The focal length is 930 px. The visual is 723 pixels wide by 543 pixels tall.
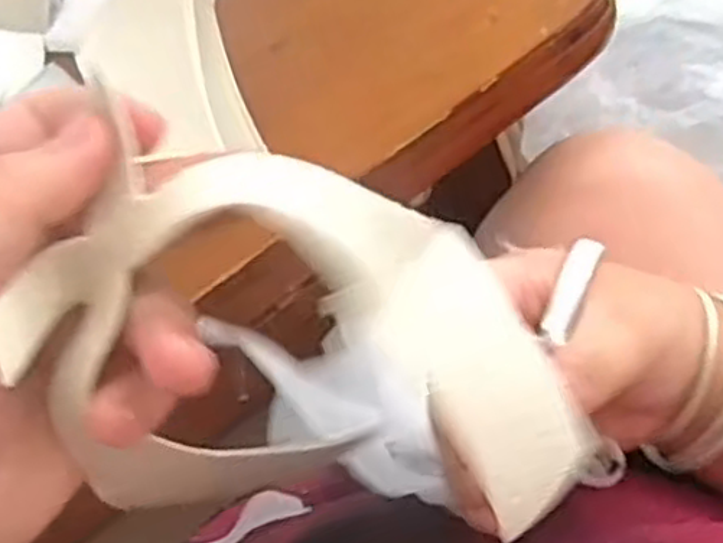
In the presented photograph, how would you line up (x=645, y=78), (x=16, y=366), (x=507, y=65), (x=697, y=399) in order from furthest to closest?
(x=645, y=78) > (x=507, y=65) > (x=697, y=399) > (x=16, y=366)

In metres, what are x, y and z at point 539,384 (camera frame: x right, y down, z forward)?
(0.053, 0.034, 0.274)

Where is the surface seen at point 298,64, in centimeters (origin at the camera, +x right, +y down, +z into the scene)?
(-3.2, -10.4, 47.0)

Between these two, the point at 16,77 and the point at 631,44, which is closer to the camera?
the point at 16,77

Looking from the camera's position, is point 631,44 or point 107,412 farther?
point 631,44

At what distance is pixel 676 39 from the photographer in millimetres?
697

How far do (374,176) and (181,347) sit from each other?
25.2cm

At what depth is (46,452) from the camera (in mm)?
234

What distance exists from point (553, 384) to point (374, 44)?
0.253 m

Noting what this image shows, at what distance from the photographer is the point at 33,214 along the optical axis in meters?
0.214

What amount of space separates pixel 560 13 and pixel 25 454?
34.4 centimetres

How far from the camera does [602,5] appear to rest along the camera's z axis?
0.477m

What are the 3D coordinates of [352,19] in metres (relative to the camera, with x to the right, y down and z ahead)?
(-0.004, -0.129, 0.479)

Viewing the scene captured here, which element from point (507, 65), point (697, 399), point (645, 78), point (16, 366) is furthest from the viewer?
point (645, 78)

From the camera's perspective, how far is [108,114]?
0.744 ft

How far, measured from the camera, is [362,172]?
1.461 feet

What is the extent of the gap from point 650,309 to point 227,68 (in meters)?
0.244

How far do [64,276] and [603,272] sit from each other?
18.8 cm

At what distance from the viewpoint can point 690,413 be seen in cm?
33.7

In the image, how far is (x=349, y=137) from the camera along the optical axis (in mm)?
452

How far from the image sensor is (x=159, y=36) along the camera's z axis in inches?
17.45

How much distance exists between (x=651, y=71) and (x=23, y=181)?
1.913 ft

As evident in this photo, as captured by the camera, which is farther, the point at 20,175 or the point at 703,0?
the point at 703,0
